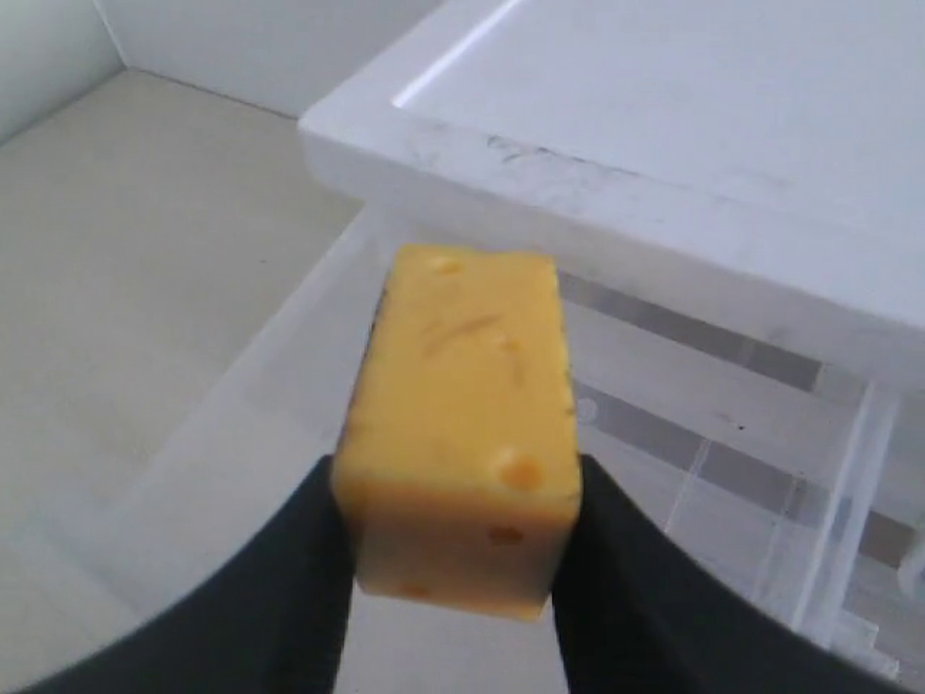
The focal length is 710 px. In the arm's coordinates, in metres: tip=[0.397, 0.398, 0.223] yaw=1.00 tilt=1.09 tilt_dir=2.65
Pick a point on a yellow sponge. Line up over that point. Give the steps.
Yellow sponge: at (460, 420)
Where the gripper would land: (456, 506)
Error right in the picture ~ 0.004 m
Error up in the picture ~ -0.001 m
Picture right, in the arm's axes = (cos(yaw), sin(yaw)) = (cos(1.00), sin(1.00)) = (0.540, 0.841)
Picture up, in the arm's axes = (-sin(yaw), cos(yaw)) = (-0.841, 0.540)
Move = error right * picture right + error up * picture up = 0.004 * (0.540, 0.841) + (-0.001) * (-0.841, 0.540) = (0.003, 0.003) m
Target = tip + move = (0.397, 0.398) + (0.003, 0.003) = (0.400, 0.401) m
Length of the move = sqrt(0.003**2 + 0.003**2) = 0.004 m
Lined up before the move (within 0.02 m)? 0.004 < 0.02, so yes
